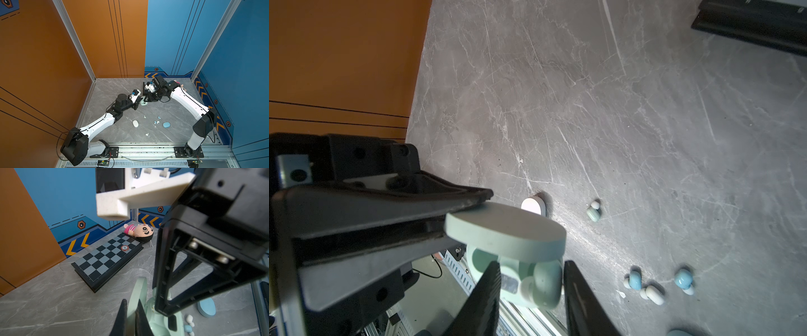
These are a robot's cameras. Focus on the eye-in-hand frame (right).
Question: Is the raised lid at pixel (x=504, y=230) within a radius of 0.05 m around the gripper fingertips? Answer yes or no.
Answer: Yes.

